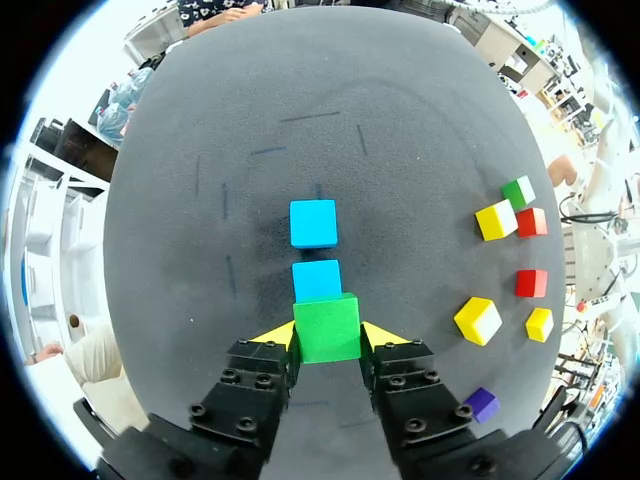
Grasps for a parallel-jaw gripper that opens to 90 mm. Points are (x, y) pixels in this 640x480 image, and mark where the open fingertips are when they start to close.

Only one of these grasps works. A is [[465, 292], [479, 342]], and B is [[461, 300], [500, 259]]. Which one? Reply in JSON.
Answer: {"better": "A", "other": "slips"}

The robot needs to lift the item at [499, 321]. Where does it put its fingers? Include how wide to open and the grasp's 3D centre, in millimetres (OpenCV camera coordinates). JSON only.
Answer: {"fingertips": [[447, 352], [491, 283]], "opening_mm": 80, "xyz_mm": [132, 68, 154]}

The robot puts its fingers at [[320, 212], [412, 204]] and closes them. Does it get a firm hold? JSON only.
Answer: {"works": false, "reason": "finger_hits_object"}

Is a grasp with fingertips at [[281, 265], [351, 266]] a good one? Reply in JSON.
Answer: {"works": false, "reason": "slips"}

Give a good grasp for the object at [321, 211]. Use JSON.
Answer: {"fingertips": [[280, 231], [348, 228]]}

